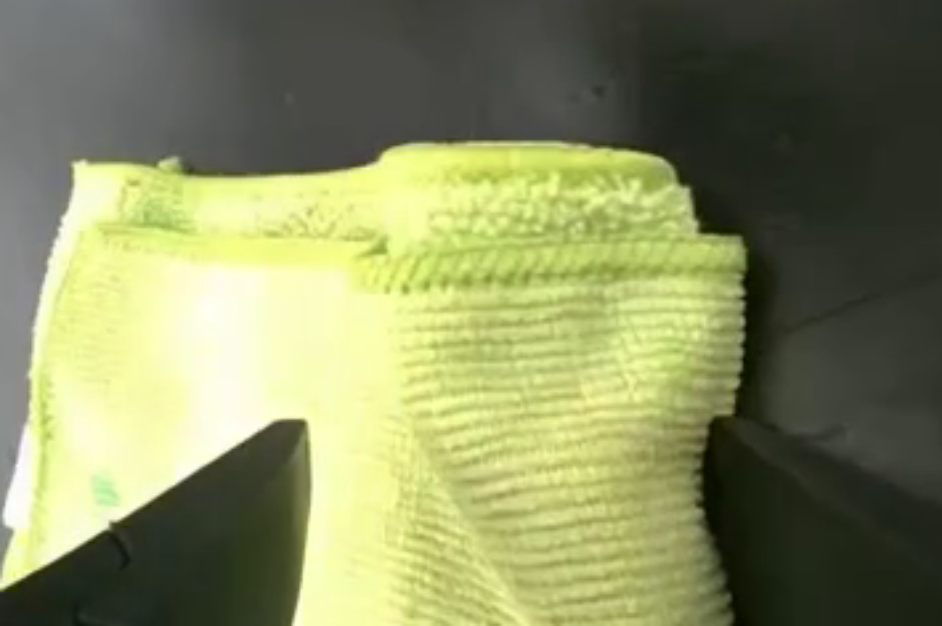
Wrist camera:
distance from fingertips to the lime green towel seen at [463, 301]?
approx 23 millimetres
